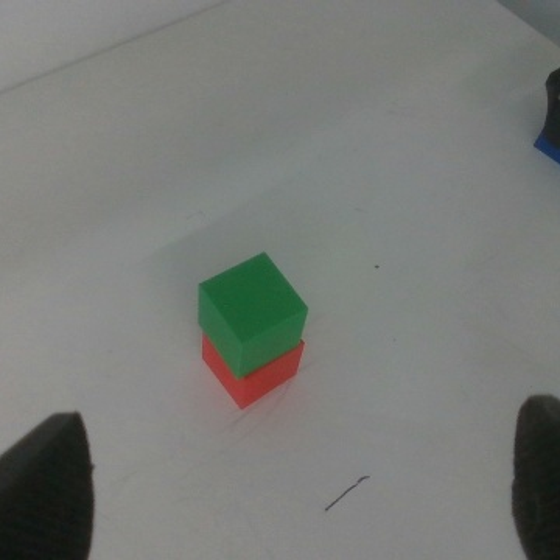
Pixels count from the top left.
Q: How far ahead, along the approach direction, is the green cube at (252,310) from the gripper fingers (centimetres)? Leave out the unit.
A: 30.1
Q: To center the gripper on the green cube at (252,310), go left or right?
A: left
